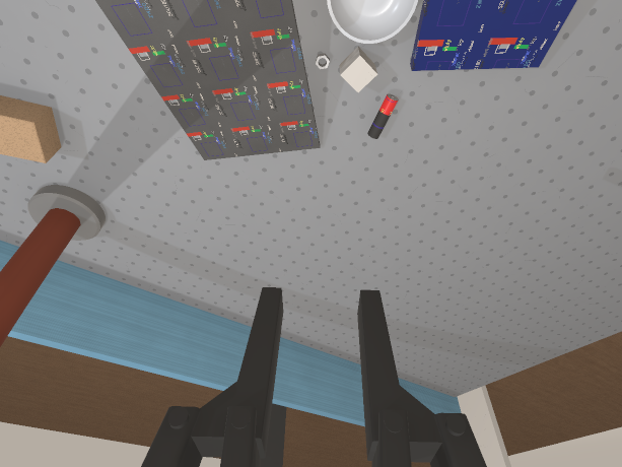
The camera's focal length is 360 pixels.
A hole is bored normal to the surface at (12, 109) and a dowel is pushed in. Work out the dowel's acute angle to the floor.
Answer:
0 degrees
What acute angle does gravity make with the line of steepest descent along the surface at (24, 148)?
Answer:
90 degrees
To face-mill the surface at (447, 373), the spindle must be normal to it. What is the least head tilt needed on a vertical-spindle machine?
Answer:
0 degrees
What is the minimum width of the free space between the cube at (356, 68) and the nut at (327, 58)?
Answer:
12 mm
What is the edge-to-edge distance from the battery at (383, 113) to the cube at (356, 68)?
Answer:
32 mm
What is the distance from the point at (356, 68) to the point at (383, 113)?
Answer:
64 mm
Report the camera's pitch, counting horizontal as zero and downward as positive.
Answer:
44 degrees
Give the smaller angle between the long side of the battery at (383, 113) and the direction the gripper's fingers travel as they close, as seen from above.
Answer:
71 degrees
